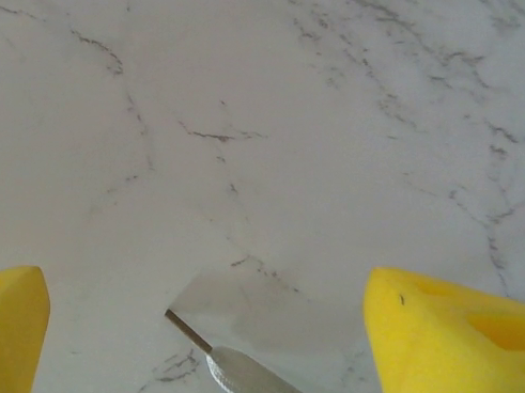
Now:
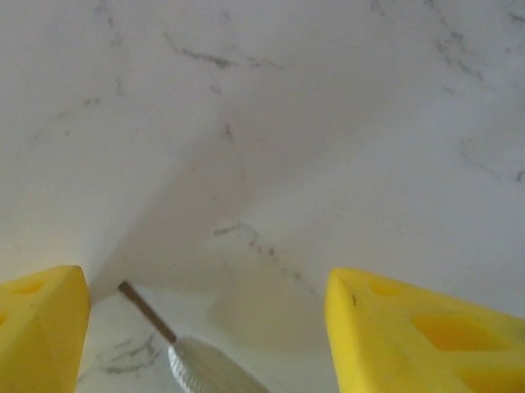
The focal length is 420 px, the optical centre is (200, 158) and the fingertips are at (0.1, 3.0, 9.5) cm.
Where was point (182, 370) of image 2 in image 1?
[218, 372]
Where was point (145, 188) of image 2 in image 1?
[176, 237]
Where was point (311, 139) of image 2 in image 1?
[296, 186]
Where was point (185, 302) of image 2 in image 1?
[214, 320]
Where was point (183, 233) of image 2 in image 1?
[207, 268]
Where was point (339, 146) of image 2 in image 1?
[318, 189]
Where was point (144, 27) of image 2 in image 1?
[164, 118]
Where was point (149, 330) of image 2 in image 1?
[190, 345]
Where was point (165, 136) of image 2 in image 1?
[187, 197]
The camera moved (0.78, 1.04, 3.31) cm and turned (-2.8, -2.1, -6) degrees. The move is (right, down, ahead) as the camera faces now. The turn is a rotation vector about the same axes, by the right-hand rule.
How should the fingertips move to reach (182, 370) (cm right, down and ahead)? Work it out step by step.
Same point in image 1: (218, 372)
Lens distortion: small
Without the rotation = (218, 372) rotated by (2.8, 2.1, 6) degrees = (212, 349)
Parallax in x = 212 - 182 = 30 px
Pixels from centre = 212 - 200 = 12 px
Depth = (focal length * move right - pixels from centre * move ahead) / parallax = (420 * 0.78 - 12 * 3.31) / 30 = (327.6 - 39.72) / 30 = 287.88 / 30 = 9.6 cm
Right of the camera = (x - centre x) * depth / focal length = (182 - 200) * 9.6 / 420 = -0.4 cm
Down from the camera = (y - centre y) * depth / focal length = (370 - 158) * 9.6 / 420 = 4.8 cm
Offset = (right, down, depth) - fingertips = (-0.4, 4.8, 9.6) - (0.1, 3.0, 9.5) = (-0.5, 1.8, 0.1) cm
If I closed now, would that point be between the fingertips? maybe
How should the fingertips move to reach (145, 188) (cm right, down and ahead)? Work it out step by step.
Same point in image 1: (176, 237)
Lens distortion: small
Without the rotation = (176, 237) rotated by (2.8, 2.1, 6) degrees = (185, 214)
Parallax in x = 185 - 145 = 40 px
Pixels from centre = 185 - 200 = -15 px
Depth = (focal length * move right - pixels from centre * move ahead) / parallax = (420 * 0.78 - (-15) * 3.31) / 40 = (327.6 - (-49.65)) / 40 = 377.25 / 40 = 9.4 cm
Right of the camera = (x - centre x) * depth / focal length = (145 - 200) * 9.4 / 420 = -1.2 cm
Down from the camera = (y - centre y) * depth / focal length = (188 - 158) * 9.4 / 420 = 0.7 cm
Offset = (right, down, depth) - fingertips = (-1.2, 0.7, 9.4) - (0.1, 3.0, 9.5) = (-1.3, -2.3, -0.1) cm
If I closed now, would that point be between the fingertips? no
